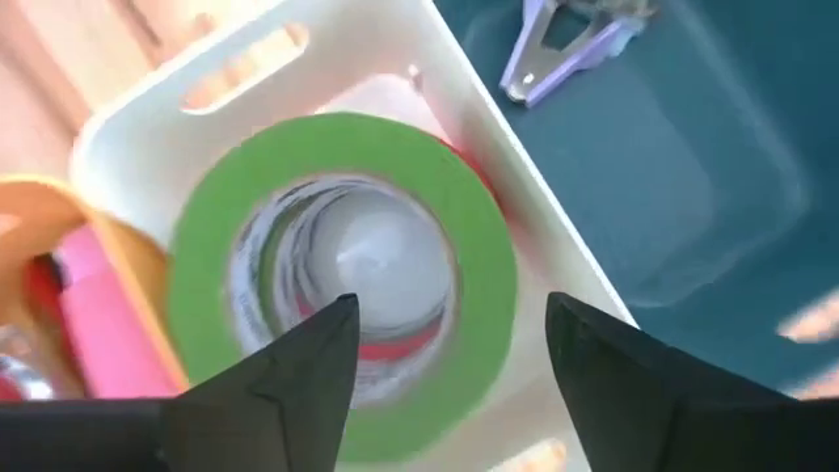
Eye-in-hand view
Input: Of the green tape roll near (344,283) and the teal bin near (682,171), which is nearer to your fingertips?
Output: For the green tape roll near (344,283) versus the teal bin near (682,171), the item nearer the tool tip is the green tape roll.
Input: The gripper must shift which way to line up with the pale purple staple remover near (569,38), left or right?
Output: Relative to my fingers, the pale purple staple remover near (569,38) is on my right.
Input: To aim straight at the pale purple staple remover near (569,38), how far up or down in the gripper frame should the gripper travel? (in cm)
Output: In the end effector frame, the vertical misalignment between the approach axis and the pale purple staple remover near (569,38) is 7.4cm up.
Input: What is the remaining forward travel for the fingers to reach the pale purple staple remover near (569,38)? (in cm)
Output: For the fingertips to be even with the pale purple staple remover near (569,38), the arm must advance 12.8cm.
